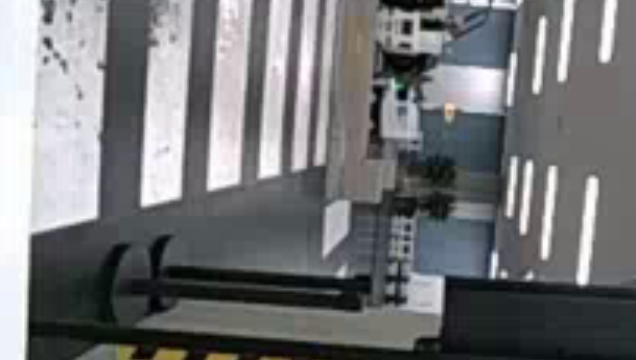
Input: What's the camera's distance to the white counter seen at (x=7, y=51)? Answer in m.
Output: approximately 0.622 meters
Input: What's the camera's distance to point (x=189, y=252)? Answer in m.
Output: approximately 3.289 meters
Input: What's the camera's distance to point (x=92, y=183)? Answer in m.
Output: approximately 2.362 meters
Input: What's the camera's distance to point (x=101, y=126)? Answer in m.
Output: approximately 2.389 meters
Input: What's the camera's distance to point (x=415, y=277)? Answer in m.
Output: approximately 12.467 meters
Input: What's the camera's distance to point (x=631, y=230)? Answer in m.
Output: approximately 4.983 meters
